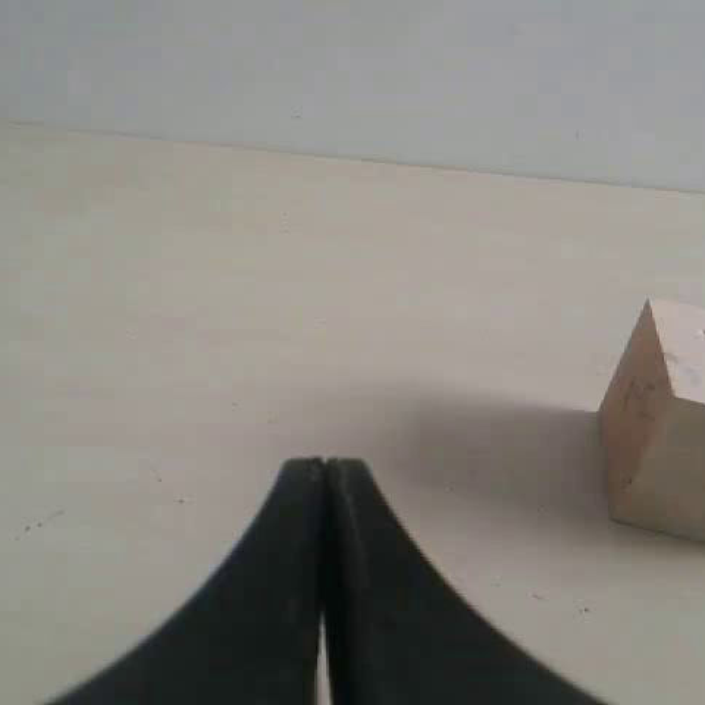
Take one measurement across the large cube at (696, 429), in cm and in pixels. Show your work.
Actual size ≈ 11.2 cm
Edge pixels: (696, 307), (696, 541)
Size in pixels = 541 - 307 = 234 px
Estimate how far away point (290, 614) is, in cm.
7.3
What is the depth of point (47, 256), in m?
0.492
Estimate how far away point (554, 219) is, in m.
0.616
